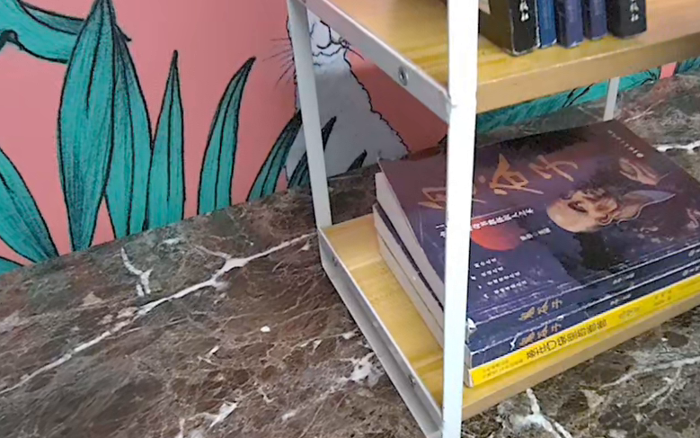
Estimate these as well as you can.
- Ranking the purple books at (575,219) and the point at (250,0) by distance from the camera, which comes out farther?
Options: the purple books at (575,219) | the point at (250,0)
- the point at (250,0)
- The yellow book at (602,327): more than 80 cm from the lens or not?
Options: Yes | No
- No
- Give me the range from the camera to the point at (288,365).
Options: 11 cm | 22 cm | 42 cm | 81 cm
- 42 cm
- Between the point at (532,352) and the point at (675,20), which is at greater depth?
Options: the point at (532,352) | the point at (675,20)
- the point at (532,352)
